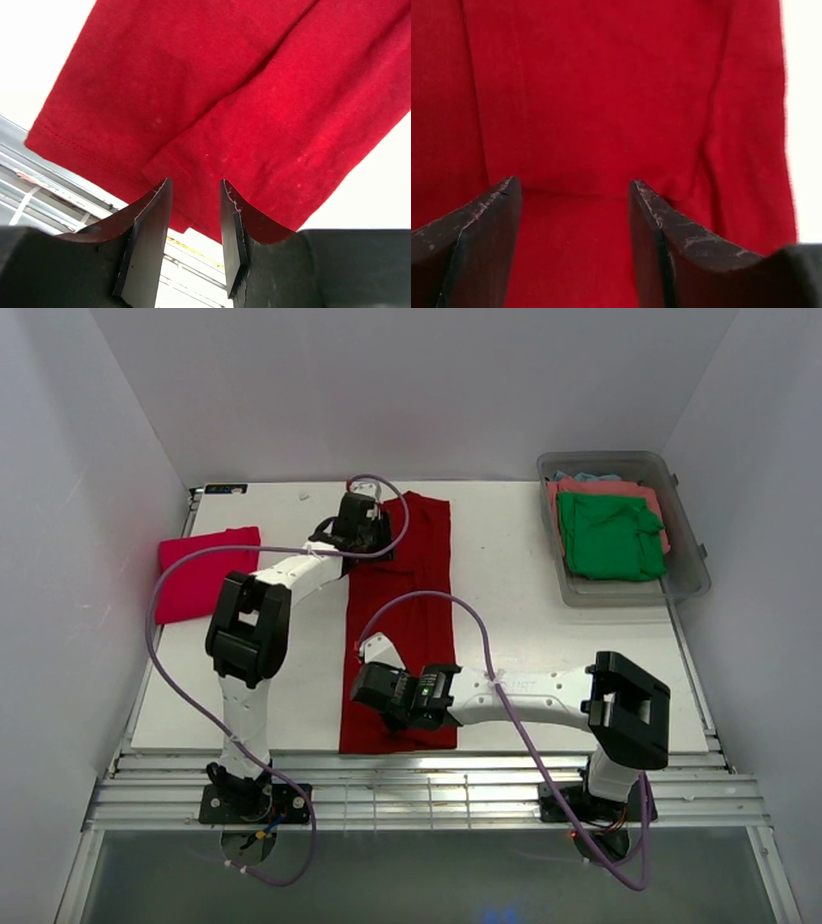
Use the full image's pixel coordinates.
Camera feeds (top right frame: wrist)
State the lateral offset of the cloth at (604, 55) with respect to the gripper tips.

right by 0.6in

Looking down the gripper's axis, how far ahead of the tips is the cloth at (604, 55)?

3.5in

